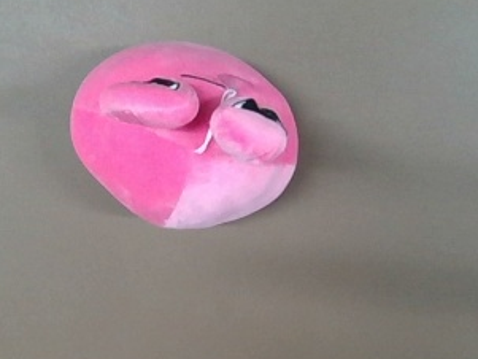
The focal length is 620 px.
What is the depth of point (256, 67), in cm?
55.2
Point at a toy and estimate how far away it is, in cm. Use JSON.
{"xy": [181, 129], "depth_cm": 41.8}
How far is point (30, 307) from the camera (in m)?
0.618
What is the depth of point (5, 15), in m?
0.547
